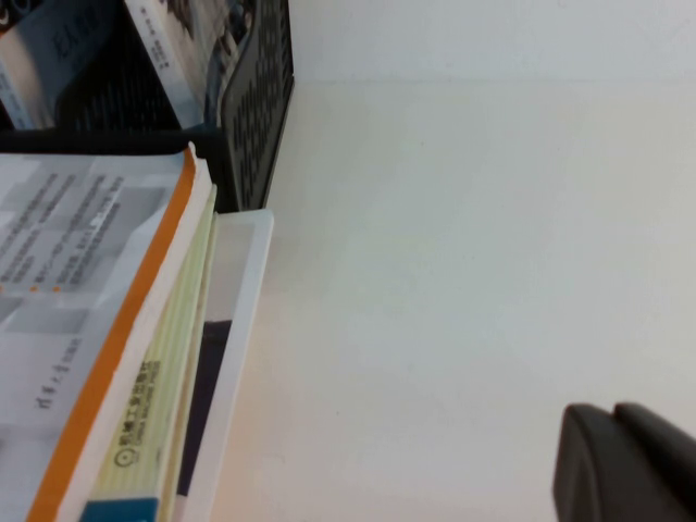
Pixel (496, 46) and pixel (425, 407) differ in depth, and the closer of them is pixel (425, 407).
The camera depth at pixel (484, 484) is 10.7 in.
Pixel (400, 115) lies at roughly 20.2 in from the camera.
